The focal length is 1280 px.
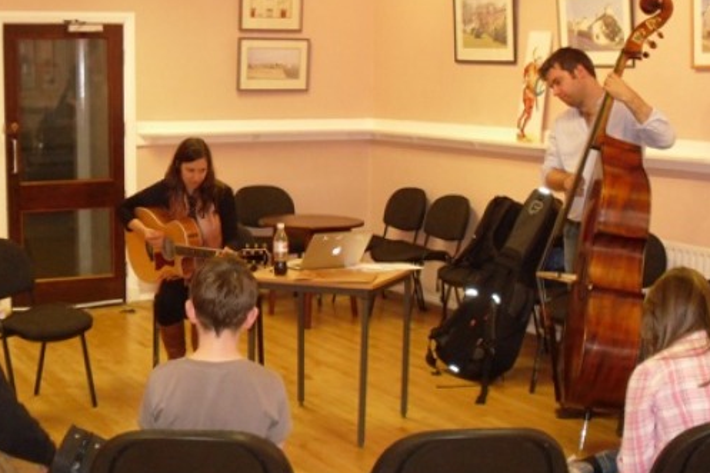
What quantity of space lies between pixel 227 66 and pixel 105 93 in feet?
3.03

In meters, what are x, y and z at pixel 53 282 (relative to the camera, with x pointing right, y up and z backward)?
(-2.06, -0.31, -8.68)

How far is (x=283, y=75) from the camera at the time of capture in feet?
30.7

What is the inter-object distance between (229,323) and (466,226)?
5.11 m

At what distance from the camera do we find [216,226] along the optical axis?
6299mm

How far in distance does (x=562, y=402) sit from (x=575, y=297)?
941mm

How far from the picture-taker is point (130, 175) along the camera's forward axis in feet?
29.0

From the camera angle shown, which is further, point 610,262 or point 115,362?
point 115,362

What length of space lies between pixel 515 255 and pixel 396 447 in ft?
12.8

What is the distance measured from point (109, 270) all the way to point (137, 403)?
8.89ft

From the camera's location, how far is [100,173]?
8818mm

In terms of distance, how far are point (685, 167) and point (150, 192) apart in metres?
2.84

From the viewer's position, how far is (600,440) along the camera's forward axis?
19.8 ft

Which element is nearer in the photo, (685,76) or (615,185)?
(615,185)

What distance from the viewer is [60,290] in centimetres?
872

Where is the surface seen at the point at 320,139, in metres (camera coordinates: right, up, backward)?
(-0.26, 0.72, -9.60)

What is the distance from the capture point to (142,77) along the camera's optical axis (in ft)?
28.9

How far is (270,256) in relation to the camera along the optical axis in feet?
19.9

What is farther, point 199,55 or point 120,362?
point 199,55

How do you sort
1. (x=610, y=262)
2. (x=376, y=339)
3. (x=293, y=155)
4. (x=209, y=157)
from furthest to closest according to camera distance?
(x=293, y=155)
(x=376, y=339)
(x=209, y=157)
(x=610, y=262)

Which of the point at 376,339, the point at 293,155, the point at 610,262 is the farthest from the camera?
the point at 293,155

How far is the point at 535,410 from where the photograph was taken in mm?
6549

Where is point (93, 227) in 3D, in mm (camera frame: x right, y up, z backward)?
(-1817, 61, -8843)
